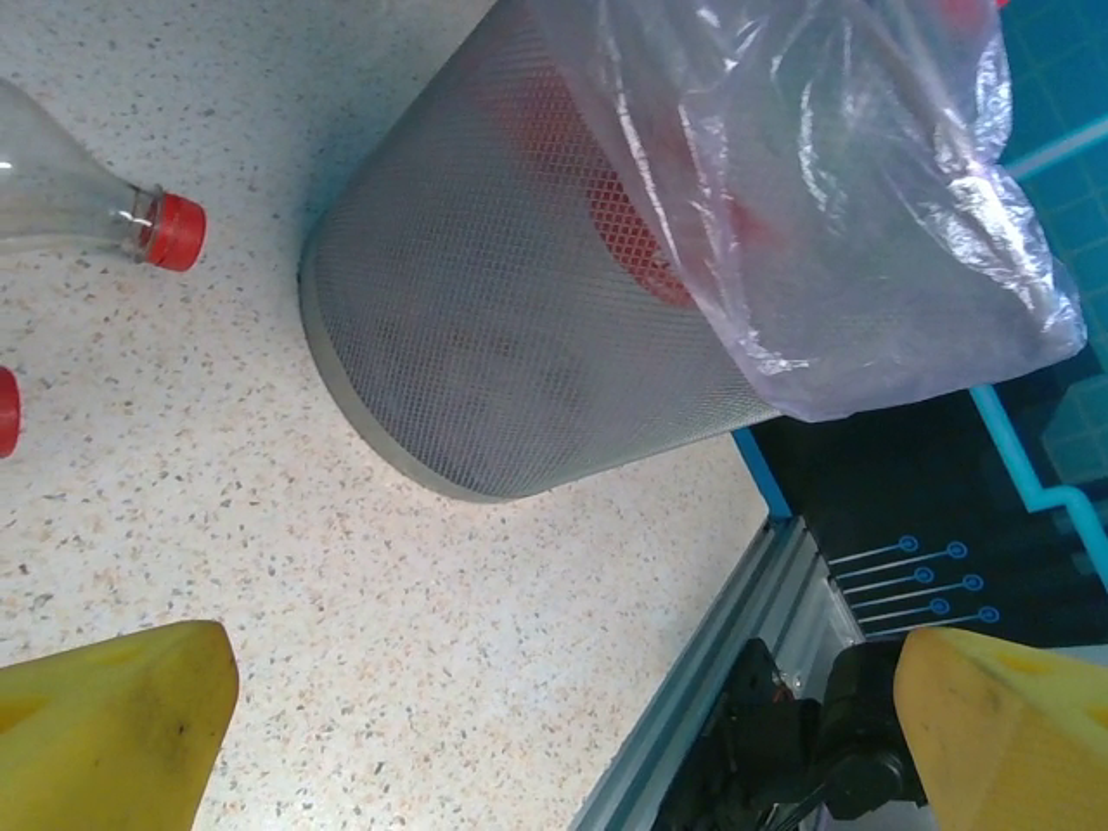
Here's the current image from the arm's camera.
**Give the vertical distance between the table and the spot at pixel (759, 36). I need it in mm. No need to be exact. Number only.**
250

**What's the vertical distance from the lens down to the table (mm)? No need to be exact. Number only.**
278

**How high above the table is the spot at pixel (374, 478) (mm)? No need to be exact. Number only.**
0

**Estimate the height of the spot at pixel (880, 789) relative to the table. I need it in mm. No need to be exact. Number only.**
112

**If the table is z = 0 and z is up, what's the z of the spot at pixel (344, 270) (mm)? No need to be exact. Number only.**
38

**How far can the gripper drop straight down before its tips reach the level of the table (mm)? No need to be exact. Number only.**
212

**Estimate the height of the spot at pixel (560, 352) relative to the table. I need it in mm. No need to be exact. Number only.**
124

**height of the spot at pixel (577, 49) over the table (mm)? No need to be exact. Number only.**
209

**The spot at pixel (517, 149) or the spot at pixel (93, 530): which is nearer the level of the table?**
spot at pixel (93, 530)

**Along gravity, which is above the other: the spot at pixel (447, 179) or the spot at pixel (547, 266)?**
spot at pixel (547, 266)

